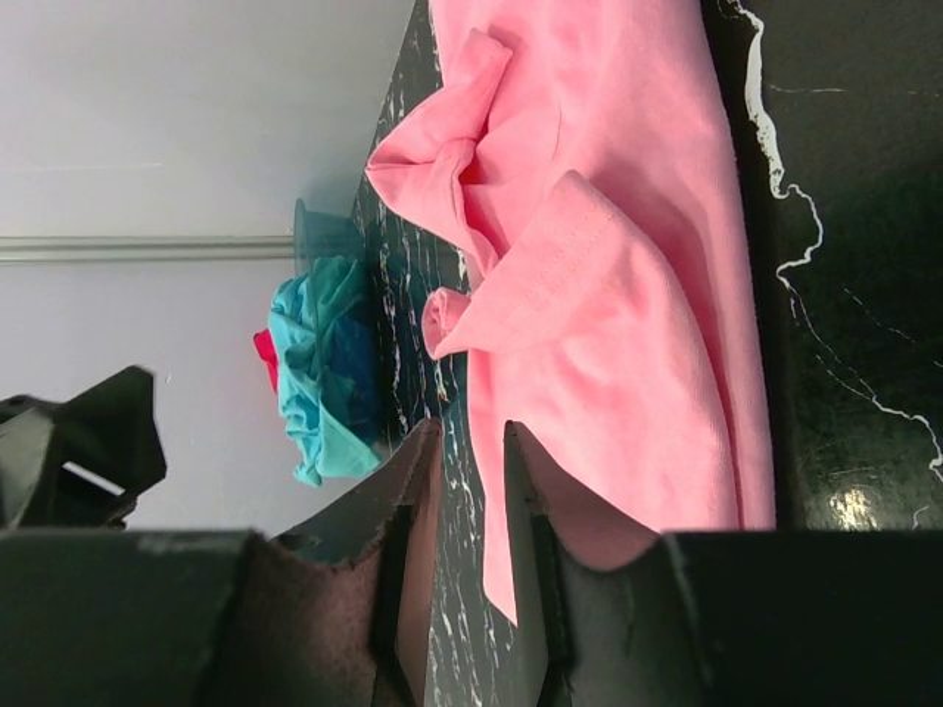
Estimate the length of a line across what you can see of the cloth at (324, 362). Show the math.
Physical span ≈ 27.1 cm
Edges: (313, 263), (337, 475)
Span in the image = √((337 − 313)² + (475 − 263)²) = 213 px
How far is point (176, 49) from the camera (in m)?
0.483
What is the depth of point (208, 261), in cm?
87.8
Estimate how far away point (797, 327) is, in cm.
15.9
